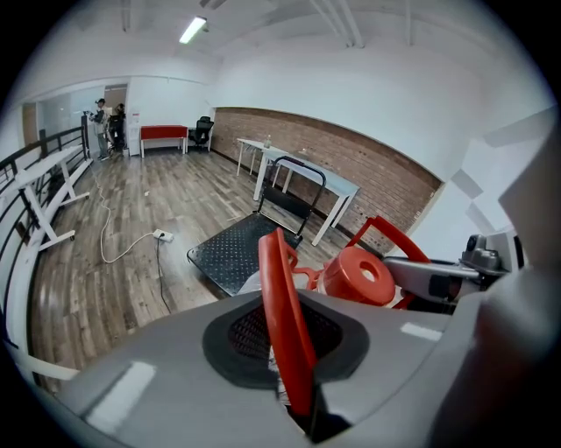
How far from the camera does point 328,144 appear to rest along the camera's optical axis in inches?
68.22

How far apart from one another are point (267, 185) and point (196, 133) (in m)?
3.471

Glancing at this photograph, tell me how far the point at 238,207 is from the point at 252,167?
4.925ft

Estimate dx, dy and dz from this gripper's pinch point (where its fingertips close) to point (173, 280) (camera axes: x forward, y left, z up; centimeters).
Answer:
(64.1, 77.0, -35.1)

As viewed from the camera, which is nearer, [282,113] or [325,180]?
[325,180]

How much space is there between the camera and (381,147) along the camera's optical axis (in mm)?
1312

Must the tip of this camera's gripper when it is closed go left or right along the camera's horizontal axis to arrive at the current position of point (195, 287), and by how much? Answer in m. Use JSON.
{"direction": "left", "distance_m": 0.596}

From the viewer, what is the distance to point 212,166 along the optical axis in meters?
2.632

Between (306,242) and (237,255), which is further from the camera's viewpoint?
(306,242)

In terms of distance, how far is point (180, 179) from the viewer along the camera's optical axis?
181.6 cm

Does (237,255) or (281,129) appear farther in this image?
(281,129)

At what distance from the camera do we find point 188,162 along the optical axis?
8.196 ft

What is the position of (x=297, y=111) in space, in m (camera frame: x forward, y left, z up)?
(1.747, -0.289, 1.832)

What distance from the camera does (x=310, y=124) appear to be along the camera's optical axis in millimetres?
1785

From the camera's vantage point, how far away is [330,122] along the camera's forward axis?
1540 mm

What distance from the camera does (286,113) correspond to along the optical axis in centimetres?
195.7

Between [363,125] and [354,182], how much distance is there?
2.568ft

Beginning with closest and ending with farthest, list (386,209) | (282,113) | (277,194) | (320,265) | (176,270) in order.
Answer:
(176,270) → (277,194) → (320,265) → (386,209) → (282,113)

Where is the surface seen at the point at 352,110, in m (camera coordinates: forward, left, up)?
(1.296, -0.970, 1.514)

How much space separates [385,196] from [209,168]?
3206mm

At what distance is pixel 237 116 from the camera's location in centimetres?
268.0

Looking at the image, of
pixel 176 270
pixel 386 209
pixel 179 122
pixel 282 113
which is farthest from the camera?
pixel 179 122

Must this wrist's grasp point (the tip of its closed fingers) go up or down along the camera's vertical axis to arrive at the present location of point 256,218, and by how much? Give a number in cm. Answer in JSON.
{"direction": "up", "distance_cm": 11.4}

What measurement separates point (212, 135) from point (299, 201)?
434.3cm

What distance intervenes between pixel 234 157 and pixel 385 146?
324.3 cm

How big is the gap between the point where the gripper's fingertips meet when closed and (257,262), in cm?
87.5

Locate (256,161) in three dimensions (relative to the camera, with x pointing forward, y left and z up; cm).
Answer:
(270.5, 51.1, 137.8)
